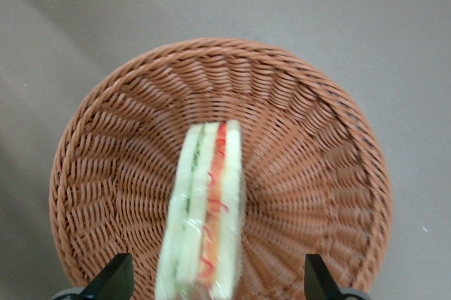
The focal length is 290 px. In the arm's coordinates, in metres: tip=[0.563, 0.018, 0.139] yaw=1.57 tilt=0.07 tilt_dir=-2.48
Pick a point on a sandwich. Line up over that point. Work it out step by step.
Sandwich: pixel (205, 217)
Spot straight below the gripper: (226, 236)
Error right in the image ~ -0.015 m
Error up in the image ~ 0.011 m
Image right, in the arm's axes = (cos(yaw), sin(yaw)) = (cos(1.57), sin(1.57)) = (0.001, 1.000)
Image up, in the arm's axes = (-sin(yaw), cos(yaw)) = (-1.000, 0.001)
Move = error right * image right + error up * image up = -0.015 * (0.001, 1.000) + 0.011 * (-1.000, 0.001) = (-0.011, -0.015) m
Target = tip + move = (0.563, 0.018) + (-0.011, -0.015) = (0.552, 0.003) m
Length of the move = sqrt((-0.011)**2 + (-0.015)**2) = 0.019 m
Lined up to begin with (within 0.02 m)? 0.019 < 0.02, so yes
